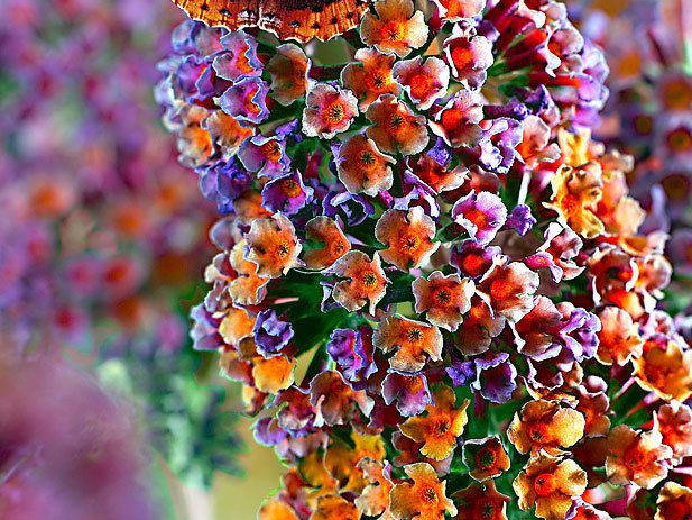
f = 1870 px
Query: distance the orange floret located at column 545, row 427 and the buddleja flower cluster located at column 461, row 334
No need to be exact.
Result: The distance is about 2 cm.
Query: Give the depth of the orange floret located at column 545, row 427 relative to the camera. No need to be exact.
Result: Roughly 29 cm from the viewpoint.
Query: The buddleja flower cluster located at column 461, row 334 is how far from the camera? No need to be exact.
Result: Somewhere near 29 cm.
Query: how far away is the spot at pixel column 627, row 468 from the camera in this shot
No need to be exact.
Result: I'd say 29 cm.
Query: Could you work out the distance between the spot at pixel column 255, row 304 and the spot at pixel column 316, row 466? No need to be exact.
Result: Around 3 cm, point to point.
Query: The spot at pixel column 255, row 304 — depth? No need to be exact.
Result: 30 cm, roughly.
